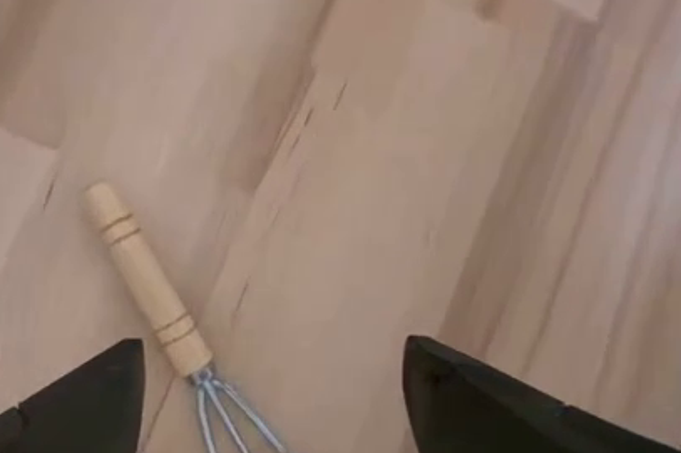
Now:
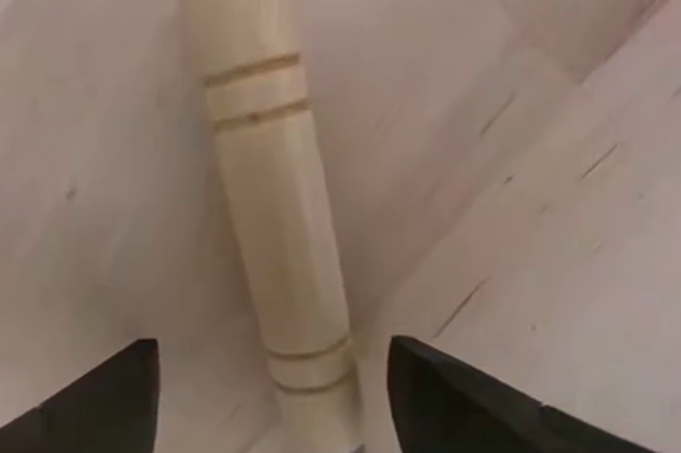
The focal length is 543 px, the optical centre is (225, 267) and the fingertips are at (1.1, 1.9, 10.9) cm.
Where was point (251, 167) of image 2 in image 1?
[126, 258]
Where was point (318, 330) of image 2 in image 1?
[172, 310]
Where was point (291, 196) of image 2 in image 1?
[145, 262]
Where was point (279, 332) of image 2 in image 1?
[157, 317]
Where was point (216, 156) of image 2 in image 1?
[116, 257]
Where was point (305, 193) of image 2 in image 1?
[150, 260]
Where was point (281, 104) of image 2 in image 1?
[129, 232]
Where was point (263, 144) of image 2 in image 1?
[130, 247]
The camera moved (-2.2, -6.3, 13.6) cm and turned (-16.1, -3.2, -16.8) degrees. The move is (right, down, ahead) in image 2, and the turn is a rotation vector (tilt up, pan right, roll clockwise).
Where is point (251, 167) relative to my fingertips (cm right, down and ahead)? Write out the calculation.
In image 1: (126, 258)
Lens distortion: small
Without the rotation = (126, 258) rotated by (16.1, 3.2, 16.8) degrees = (183, 78)
Disparity in y = 78 - 167 = -89 px
Pixels from centre = 78 - 267 = -189 px
Depth = (focal length × move down - pixels from centre × move ahead) / disparity = (543 × (-6.3) - (-189) × 13.6) / (-89) = (-3420.9 - (-2570.4)) / (-89) = -850.5 / (-89) = 9.6 cm
Right of the camera = (x - centre x) × depth / focal length = (251 - 225) × 9.6 / 543 = 0.5 cm
Down from the camera = (y - centre y) × depth / focal length = (167 - 267) × 9.6 / 543 = -1.8 cm
Offset = (right, down, depth) - fingertips = (0.5, -1.8, 9.6) - (1.1, 1.9, 10.9) = (-0.6, -3.7, -1.3) cm
Would closing now pinch that exact spot? no
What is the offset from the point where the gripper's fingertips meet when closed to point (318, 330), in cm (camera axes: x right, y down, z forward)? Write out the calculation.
In image 1: (172, 310)
Lens distortion: small
Without the rotation = (172, 310) rotated by (16.1, 3.2, 16.8) degrees = (214, 145)
Disparity in y = 145 - 330 = -185 px
Pixels from centre = 145 - 267 = -122 px
Depth = (focal length × move down - pixels from centre × move ahead) / disparity = (543 × (-6.3) - (-122) × 13.6) / (-185) = (-3420.9 - (-1659.2)) / (-185) = -1761.7 / (-185) = 9.5 cm
Right of the camera = (x - centre x) × depth / focal length = (318 - 225) × 9.5 / 543 = 1.6 cm
Down from the camera = (y - centre y) × depth / focal length = (330 - 267) × 9.5 / 543 = 1.1 cm
Offset = (right, down, depth) - fingertips = (1.6, 1.1, 9.5) - (1.1, 1.9, 10.9) = (0.5, -0.8, -1.4) cm
Would closing now pinch that exact spot? maybe
